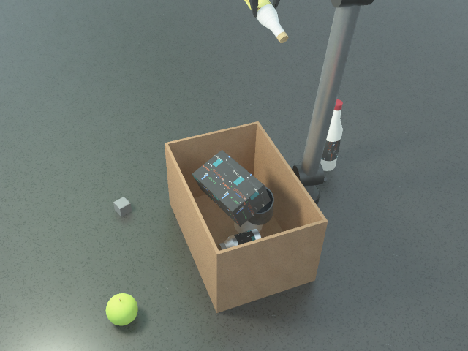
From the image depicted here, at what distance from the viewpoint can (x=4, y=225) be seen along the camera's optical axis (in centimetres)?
142.3

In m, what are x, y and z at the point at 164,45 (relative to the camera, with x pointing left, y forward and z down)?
(0.279, 2.122, -0.519)

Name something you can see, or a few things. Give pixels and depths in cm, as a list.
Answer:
- box (232,187): 123.3 cm
- bottle (333,140): 152.4 cm

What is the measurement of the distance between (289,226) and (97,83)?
96.0cm

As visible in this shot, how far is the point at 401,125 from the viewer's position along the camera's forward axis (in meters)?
1.779

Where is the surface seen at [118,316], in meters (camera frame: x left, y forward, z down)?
(0.256, 1.172, 0.312)

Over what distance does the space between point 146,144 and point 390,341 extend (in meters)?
0.923

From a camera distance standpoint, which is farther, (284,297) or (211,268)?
(284,297)

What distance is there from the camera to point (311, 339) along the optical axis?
119.9 centimetres

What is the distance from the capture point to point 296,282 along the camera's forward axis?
128.9 cm

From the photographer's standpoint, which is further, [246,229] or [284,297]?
[246,229]

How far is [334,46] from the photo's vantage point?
43.48 inches

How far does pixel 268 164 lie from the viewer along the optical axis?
1403mm

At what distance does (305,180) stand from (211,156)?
25.9 centimetres

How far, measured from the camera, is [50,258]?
134.7cm

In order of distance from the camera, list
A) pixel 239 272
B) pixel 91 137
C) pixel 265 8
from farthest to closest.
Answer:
pixel 91 137 → pixel 265 8 → pixel 239 272

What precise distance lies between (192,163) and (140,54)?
2.709 ft

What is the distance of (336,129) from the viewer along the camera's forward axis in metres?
1.507
